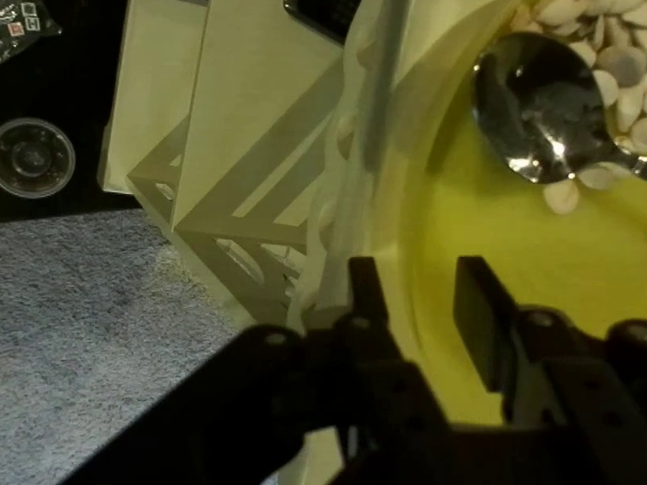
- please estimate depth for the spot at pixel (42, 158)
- 67.8 cm
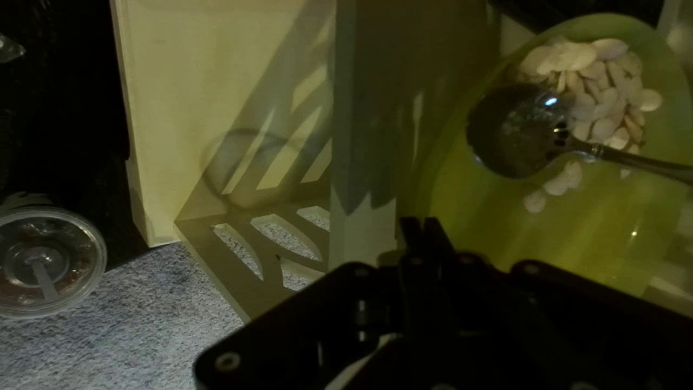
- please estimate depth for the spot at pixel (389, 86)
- 15.5 cm
